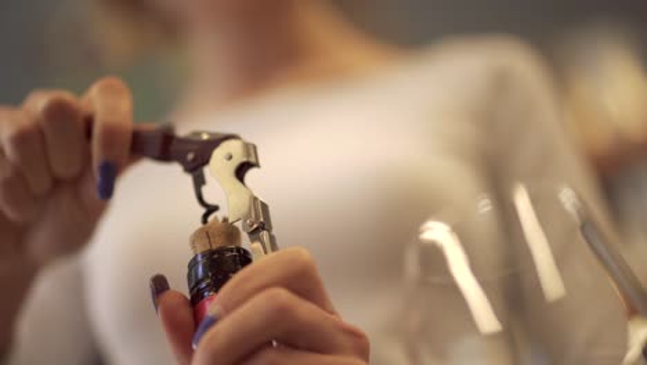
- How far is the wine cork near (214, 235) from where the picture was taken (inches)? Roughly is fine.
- Approximately 21 inches
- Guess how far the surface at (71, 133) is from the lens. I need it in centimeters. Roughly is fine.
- Approximately 69 centimeters
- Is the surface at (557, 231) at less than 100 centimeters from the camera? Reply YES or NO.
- YES
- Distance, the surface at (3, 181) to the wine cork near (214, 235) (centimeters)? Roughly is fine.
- Approximately 25 centimeters
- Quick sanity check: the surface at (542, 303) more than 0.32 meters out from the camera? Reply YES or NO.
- YES
